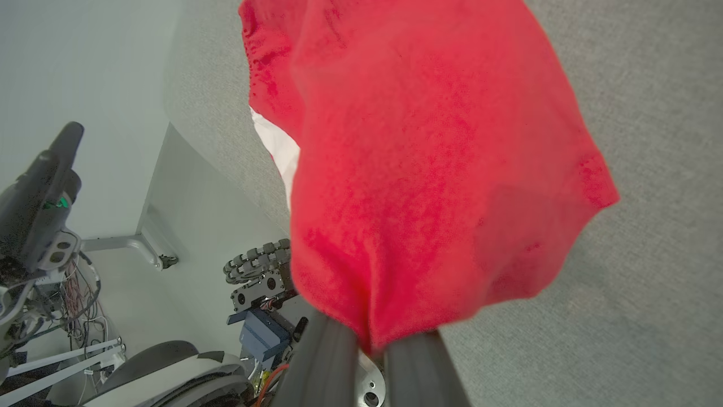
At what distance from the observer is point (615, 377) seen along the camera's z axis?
0.152m

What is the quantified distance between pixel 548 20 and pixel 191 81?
402 mm

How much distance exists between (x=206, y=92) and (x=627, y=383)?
1.537ft

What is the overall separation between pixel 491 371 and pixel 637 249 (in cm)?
11.8

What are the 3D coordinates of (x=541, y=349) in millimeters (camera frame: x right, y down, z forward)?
(113, 92, 170)

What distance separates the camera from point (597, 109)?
0.154 m

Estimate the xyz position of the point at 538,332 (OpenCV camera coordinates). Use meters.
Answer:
(0.111, 0.082, 0.171)

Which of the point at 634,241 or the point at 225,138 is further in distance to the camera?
the point at 225,138

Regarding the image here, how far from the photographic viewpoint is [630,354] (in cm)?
14.8

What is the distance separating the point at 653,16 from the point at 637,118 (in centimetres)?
5.8

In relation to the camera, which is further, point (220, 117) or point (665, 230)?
point (220, 117)

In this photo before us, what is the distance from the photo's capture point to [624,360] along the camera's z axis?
0.150 m

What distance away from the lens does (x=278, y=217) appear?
0.289 meters

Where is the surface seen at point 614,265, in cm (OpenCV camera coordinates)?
(14.2, 3.6, 15.1)

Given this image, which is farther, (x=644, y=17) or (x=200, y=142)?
(x=200, y=142)

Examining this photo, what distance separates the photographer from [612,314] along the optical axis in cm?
15.2

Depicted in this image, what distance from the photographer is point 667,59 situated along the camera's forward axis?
0.139m

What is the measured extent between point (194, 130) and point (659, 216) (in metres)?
0.458

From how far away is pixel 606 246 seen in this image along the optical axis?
0.152 m

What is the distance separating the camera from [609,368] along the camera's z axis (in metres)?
0.153

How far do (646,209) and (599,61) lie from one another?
8.7 centimetres
